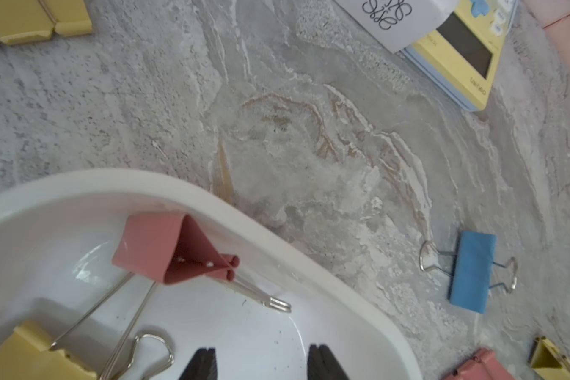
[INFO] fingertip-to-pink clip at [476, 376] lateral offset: Right 14.7 centimetres.
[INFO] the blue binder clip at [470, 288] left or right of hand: Right.
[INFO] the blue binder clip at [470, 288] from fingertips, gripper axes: Right 13.9 centimetres, down 4.9 centimetres, forward 8.0 centimetres.
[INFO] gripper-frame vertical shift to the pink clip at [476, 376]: Down 10.4 centimetres.
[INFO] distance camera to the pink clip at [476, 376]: 19.5 centimetres.
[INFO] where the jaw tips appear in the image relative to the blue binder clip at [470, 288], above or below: Below.
